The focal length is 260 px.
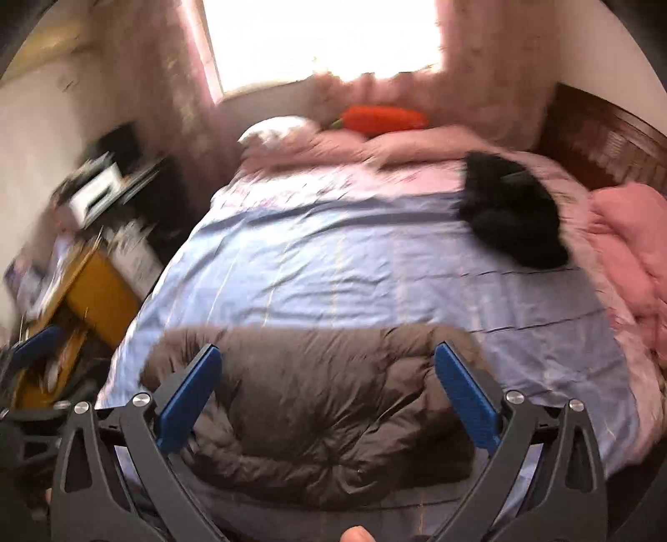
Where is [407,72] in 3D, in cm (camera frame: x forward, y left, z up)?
(104.5, -42.7, 111.1)

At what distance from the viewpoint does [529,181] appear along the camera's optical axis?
475mm

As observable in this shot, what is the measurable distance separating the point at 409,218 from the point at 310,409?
0.63m

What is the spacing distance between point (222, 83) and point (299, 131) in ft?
2.58

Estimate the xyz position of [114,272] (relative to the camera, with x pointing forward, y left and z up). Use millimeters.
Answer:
(1044, 1212, -2)

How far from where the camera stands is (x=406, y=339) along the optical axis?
0.38 metres

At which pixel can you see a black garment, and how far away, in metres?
(513,217), 0.512 metres

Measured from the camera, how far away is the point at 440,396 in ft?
0.96

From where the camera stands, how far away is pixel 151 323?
565mm

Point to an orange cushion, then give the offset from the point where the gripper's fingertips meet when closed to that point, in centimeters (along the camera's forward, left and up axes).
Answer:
(384, 119), offset (102.7, -28.3, 84.6)

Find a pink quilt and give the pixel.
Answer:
(630, 250)

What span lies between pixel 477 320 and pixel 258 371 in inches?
17.36

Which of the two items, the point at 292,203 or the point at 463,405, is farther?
the point at 292,203

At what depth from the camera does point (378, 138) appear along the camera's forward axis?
112.7cm

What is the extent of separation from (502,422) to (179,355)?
1.485 ft

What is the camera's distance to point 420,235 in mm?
692

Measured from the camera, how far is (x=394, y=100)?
116.7 centimetres

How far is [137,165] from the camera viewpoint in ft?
4.54

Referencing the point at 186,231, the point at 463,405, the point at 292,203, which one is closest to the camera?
the point at 463,405

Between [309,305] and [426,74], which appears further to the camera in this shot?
[426,74]
